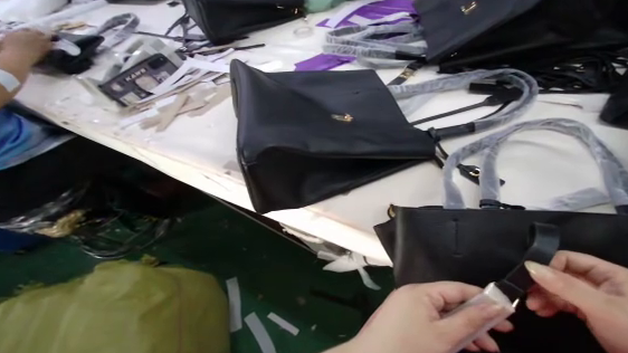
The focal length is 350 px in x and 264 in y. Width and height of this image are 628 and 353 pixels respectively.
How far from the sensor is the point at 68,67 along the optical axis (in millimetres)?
954

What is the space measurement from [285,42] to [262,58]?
9.3cm

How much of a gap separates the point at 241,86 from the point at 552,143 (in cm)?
46.2

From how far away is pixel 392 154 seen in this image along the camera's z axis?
0.456 metres

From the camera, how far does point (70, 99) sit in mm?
890

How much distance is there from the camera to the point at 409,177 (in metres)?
0.488

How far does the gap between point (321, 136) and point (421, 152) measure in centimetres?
14.6

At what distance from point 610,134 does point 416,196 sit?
30.7 cm

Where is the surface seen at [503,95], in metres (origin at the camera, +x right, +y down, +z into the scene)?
(0.329, -0.186, 0.554)

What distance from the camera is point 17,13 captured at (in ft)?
4.247

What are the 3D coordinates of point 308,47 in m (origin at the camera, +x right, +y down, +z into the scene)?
(-0.007, -0.398, 0.813)

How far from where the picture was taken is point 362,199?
0.484 m

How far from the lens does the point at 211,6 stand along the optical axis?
81.8 cm

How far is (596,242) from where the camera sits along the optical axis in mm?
294

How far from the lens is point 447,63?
61.8cm

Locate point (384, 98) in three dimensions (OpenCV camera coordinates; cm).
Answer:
(12.3, -17.5, 57.6)
